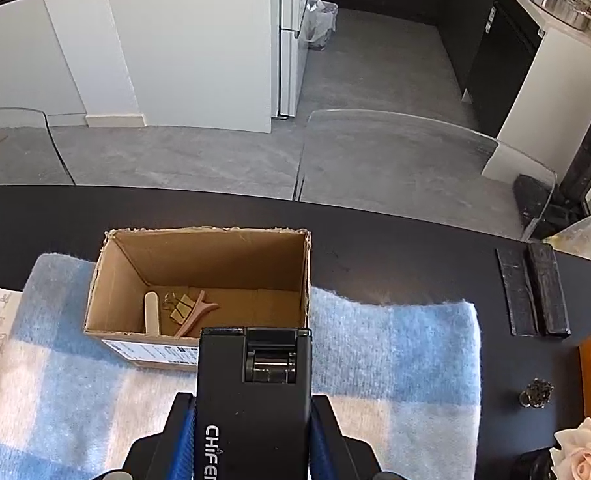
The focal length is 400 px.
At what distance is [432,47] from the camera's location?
2402mm

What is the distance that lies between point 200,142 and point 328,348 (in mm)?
1462

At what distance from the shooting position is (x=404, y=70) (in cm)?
217.6

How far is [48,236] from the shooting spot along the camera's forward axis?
53.9 cm

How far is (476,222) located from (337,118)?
30.2 cm

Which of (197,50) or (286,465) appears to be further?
(197,50)

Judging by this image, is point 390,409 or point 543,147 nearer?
point 390,409

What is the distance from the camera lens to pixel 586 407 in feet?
1.431

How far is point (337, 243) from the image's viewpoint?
557 millimetres

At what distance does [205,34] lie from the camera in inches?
53.73

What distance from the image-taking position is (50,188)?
1.953ft

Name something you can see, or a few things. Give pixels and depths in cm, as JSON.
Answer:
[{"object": "towel", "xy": [63, 411], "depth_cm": 37.2}, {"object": "cardboard box", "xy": [200, 287], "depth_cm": 46.5}, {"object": "pale stick", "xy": [151, 314], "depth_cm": 43.7}]

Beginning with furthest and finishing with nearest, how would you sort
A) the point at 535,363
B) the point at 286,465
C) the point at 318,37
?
the point at 318,37 → the point at 535,363 → the point at 286,465

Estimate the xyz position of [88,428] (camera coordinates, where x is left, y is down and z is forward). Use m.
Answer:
(0.227, 0.203, 0.365)

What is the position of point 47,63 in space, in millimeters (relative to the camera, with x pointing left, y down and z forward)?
(1082, -866, 1463)

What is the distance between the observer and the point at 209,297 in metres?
0.460

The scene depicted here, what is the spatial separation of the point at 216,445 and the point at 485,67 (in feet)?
6.811

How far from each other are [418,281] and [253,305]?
0.762 feet
